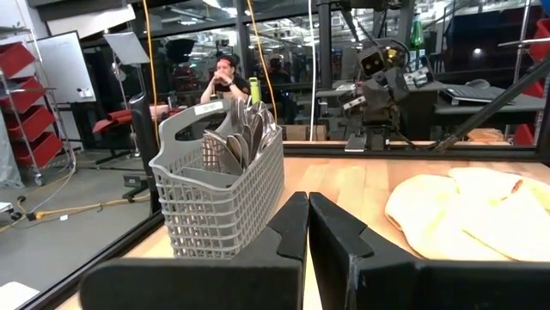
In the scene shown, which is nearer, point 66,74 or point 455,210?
point 455,210

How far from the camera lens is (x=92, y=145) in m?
4.329

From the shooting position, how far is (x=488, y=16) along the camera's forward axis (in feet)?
8.637

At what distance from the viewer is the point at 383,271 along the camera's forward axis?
47 millimetres

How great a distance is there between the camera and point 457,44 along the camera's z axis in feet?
9.185

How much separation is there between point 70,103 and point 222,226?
4.697 m

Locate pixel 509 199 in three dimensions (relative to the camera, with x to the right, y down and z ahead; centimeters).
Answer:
(31.6, 5.7, 37.5)

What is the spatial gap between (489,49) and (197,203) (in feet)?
11.100

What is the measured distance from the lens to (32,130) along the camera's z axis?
11.137ft

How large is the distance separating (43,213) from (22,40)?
7.197 feet

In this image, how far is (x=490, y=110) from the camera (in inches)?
25.59

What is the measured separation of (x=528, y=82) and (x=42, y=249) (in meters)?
2.879

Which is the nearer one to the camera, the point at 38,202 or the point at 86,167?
the point at 38,202

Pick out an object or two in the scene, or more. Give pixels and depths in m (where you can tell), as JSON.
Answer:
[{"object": "caddy", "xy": [218, 194], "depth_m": 0.296}, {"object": "person", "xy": [225, 73]}]

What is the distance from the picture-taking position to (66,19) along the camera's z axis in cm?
349.2

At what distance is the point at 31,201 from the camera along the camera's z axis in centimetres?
299.7

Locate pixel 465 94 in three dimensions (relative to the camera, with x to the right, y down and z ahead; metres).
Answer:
(0.693, -0.233, 1.017)

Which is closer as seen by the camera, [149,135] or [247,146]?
[247,146]
